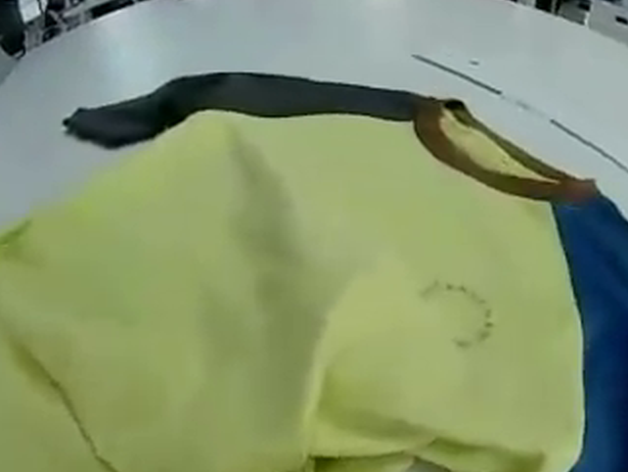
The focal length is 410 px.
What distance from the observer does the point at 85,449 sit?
0.126 metres

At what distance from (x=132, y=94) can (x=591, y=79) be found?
533 mm

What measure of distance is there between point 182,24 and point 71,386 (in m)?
0.770

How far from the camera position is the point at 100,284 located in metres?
0.189

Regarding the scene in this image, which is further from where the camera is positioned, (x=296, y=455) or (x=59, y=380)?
(x=59, y=380)

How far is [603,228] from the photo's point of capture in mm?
189

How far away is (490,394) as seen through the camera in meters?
0.126

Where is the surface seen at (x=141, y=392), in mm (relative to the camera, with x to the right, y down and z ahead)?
(-66, 57, 139)

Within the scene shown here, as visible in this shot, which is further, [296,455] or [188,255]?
[188,255]

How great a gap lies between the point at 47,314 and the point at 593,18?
7.859 ft

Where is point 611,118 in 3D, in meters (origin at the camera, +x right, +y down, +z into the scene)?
(0.281, -0.129, 0.315)

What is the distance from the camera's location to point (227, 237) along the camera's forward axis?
0.675 ft

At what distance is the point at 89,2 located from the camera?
3915 millimetres

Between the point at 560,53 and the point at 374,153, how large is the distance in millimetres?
431

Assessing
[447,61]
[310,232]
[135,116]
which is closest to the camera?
[310,232]

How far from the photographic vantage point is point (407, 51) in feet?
1.416

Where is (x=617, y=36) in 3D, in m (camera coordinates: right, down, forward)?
(1.463, -1.092, 1.483)

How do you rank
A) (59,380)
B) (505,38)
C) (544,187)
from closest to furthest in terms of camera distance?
(59,380), (544,187), (505,38)

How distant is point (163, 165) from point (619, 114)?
41.7 centimetres

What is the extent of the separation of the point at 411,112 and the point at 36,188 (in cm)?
30.5

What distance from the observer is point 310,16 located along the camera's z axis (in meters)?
0.615

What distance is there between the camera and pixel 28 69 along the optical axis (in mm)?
820
